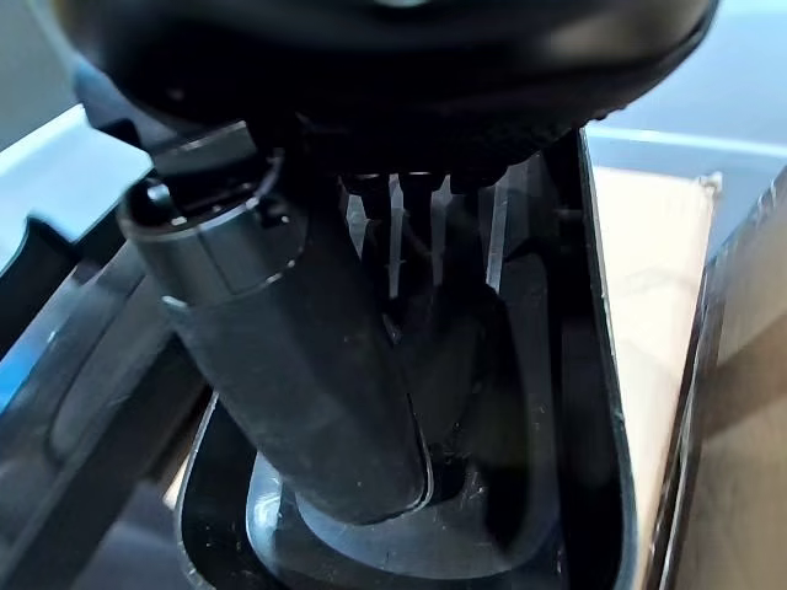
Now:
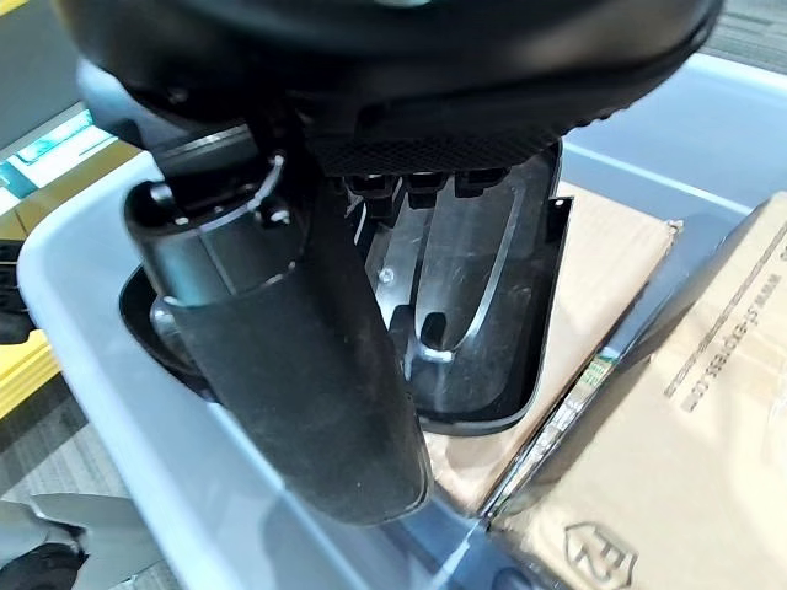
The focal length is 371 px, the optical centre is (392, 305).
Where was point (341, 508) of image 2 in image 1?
on the gripper
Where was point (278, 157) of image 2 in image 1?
on the gripper
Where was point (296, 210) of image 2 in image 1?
on the gripper
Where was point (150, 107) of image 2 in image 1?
on the gripper
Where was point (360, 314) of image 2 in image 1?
on the gripper
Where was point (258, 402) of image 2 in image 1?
on the gripper
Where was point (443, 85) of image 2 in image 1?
on the gripper
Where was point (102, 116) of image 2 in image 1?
on the gripper
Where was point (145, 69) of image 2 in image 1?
on the gripper
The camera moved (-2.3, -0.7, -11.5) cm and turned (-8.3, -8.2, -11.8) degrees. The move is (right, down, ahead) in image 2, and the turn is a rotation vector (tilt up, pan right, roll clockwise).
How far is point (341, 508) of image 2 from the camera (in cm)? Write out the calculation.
Match in image 1: it moves with the camera, so can't triangulate
Estimated depth ≈ 8.8 cm
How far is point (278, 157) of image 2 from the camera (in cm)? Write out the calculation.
Match in image 1: it moves with the camera, so can't triangulate
Estimated depth ≈ 5.6 cm
